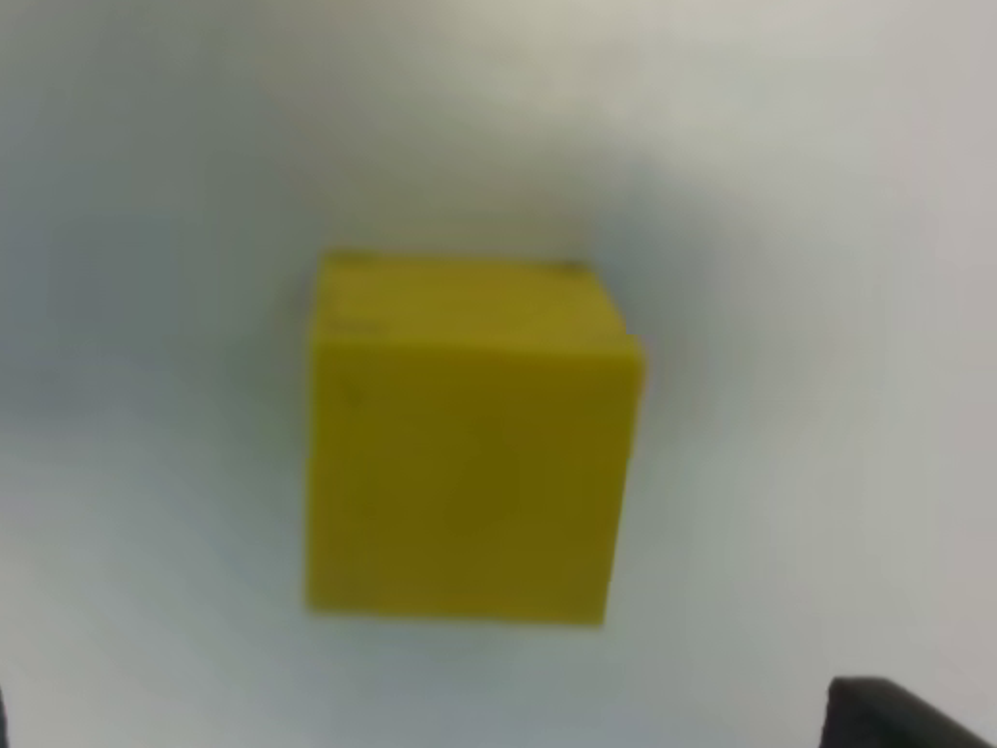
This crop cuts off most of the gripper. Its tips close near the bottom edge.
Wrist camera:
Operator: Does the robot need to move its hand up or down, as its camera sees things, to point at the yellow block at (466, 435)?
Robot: Up.
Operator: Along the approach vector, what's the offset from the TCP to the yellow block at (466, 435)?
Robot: 0.023 m.
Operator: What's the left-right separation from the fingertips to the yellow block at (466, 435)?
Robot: Right 0.006 m.
